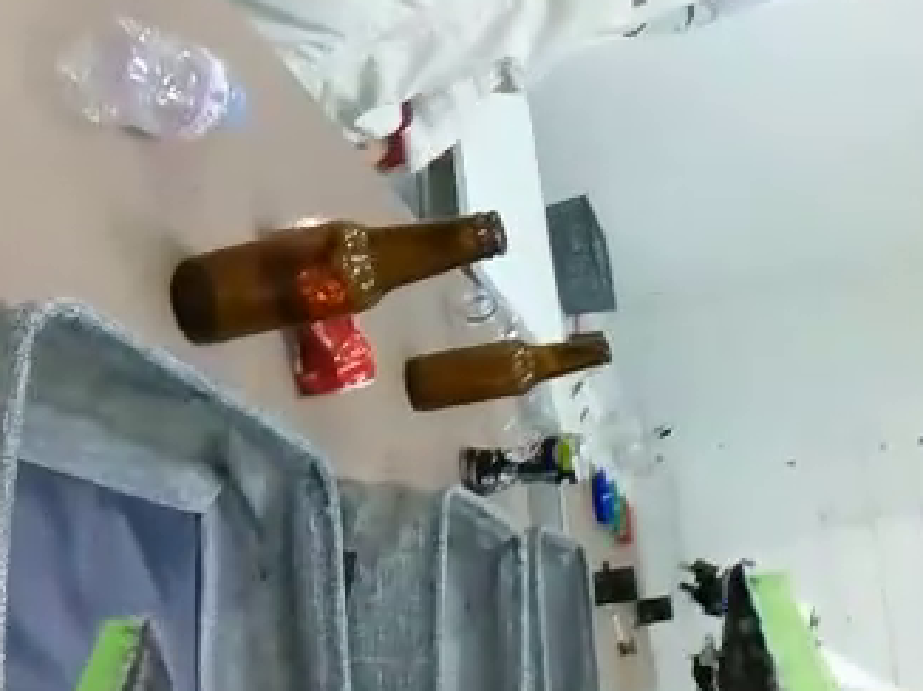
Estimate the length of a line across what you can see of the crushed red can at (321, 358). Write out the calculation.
Real span ≈ 5.8 cm
Edge pixels: (292, 366), (371, 346)
Span in pixels = sqrt((371 - 292)^2 + (366 - 346)^2) = 81 px
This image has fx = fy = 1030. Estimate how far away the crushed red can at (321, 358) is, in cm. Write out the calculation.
Distance = focal length * real span / span in pixels = 1030 * 5.8 / 81 = 73.8 cm
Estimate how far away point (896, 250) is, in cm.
329.5
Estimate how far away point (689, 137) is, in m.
2.839
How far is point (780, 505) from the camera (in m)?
3.308
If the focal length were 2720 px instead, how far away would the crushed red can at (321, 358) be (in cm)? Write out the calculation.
Distance = focal length * real span / span in pixels = 2720 * 5.8 / 81 = 194.8 cm
